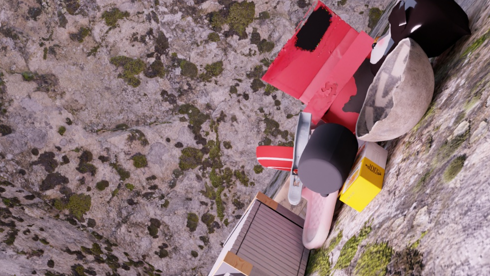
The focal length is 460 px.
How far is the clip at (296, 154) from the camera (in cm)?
81.9
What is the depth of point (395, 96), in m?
0.701
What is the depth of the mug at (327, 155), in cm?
77.5
